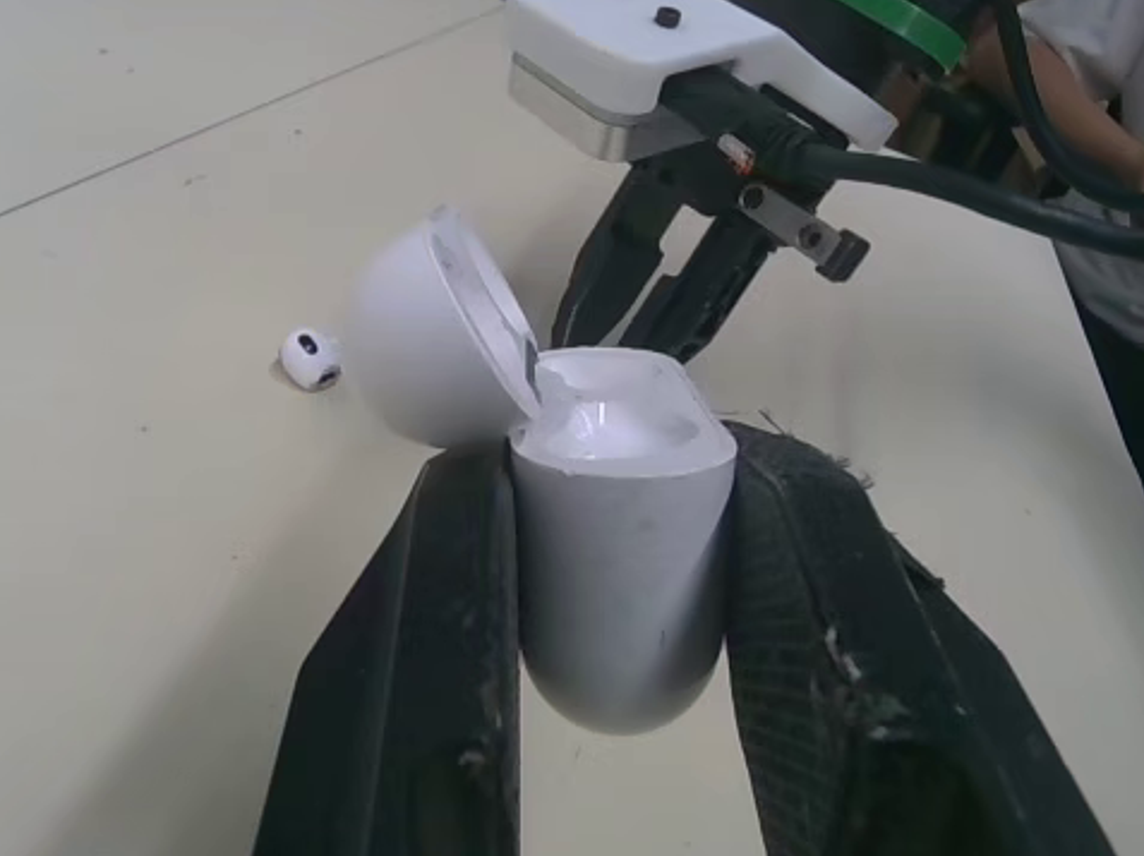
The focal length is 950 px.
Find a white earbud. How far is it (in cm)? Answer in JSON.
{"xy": [310, 356], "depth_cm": 26.5}
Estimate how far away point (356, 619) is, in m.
0.069
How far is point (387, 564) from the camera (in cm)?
7.2
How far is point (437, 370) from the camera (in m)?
0.086
